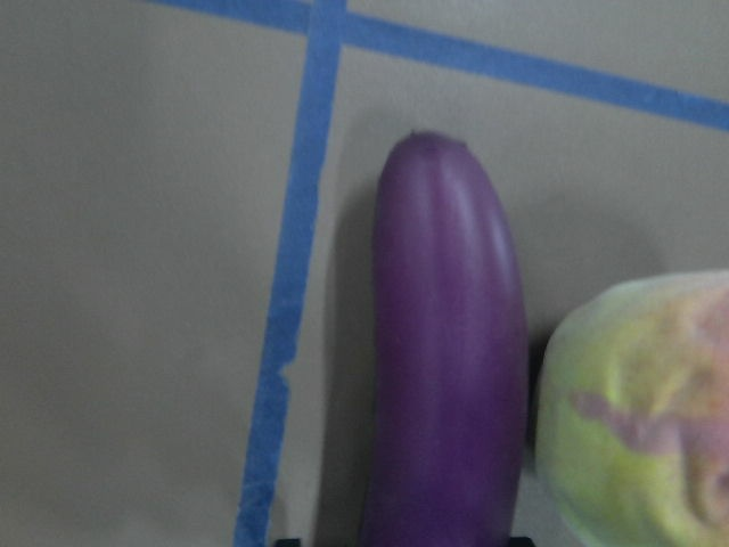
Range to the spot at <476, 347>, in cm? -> 13.0 centimeters.
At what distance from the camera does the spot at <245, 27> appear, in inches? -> 6.0 inches.
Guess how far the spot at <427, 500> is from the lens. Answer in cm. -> 12.8 centimeters.
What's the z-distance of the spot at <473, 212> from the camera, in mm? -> 135 millimeters.
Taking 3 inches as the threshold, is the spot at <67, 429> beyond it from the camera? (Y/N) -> Y.
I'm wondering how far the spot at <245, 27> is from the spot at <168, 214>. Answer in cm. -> 5.8 centimeters.
